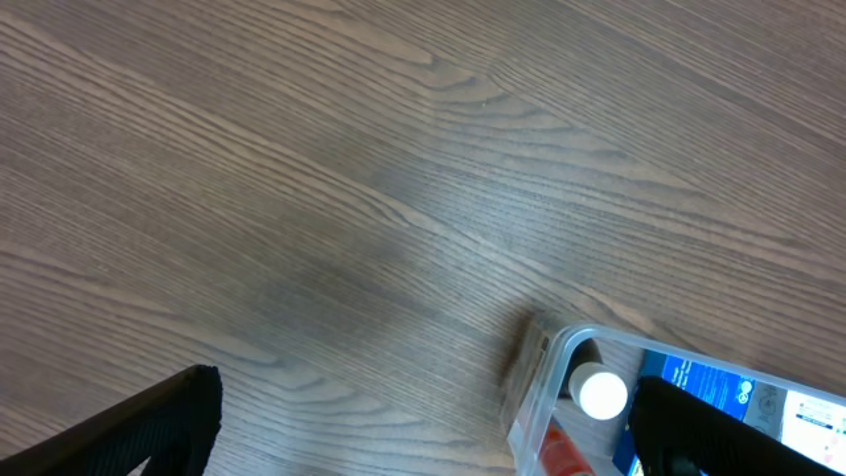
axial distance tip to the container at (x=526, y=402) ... 15 cm
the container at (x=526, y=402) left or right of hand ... right
